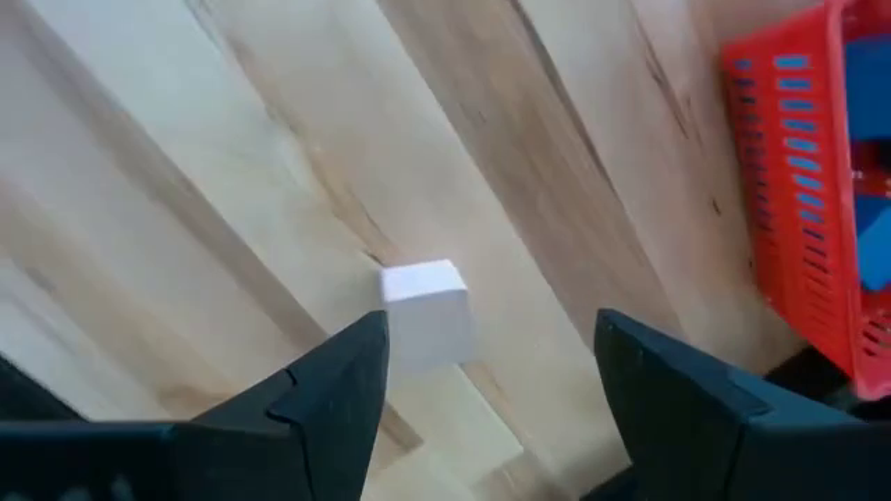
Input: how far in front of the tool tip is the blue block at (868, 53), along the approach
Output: Looks like 8.3 centimeters.
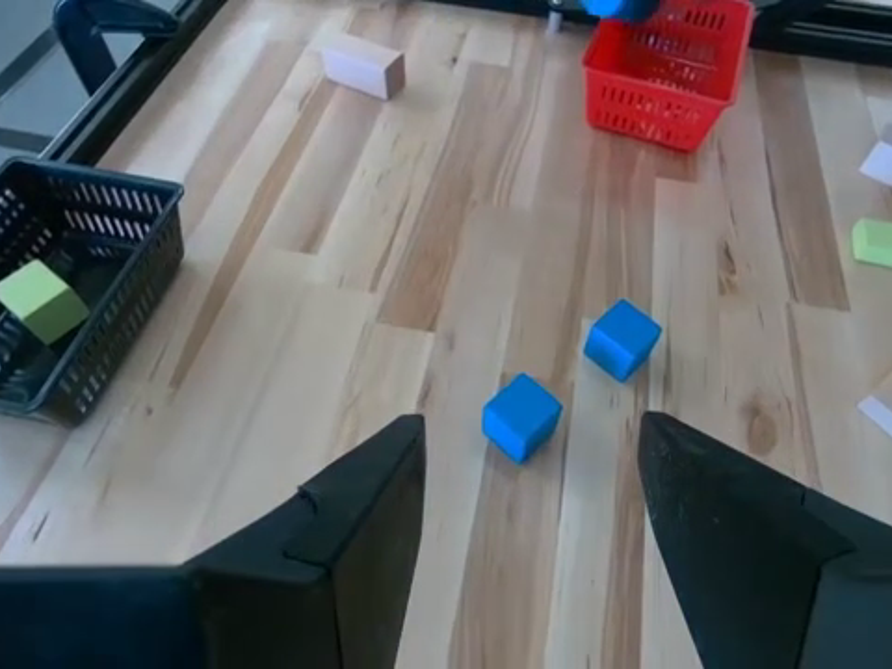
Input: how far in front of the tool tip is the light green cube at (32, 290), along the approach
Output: Looks like 23.2 centimeters.
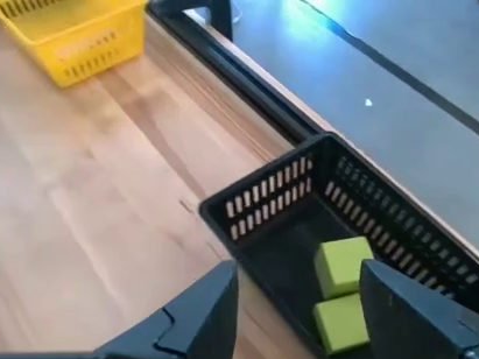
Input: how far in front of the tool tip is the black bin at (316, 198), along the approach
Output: Looks like 18.9 centimeters.
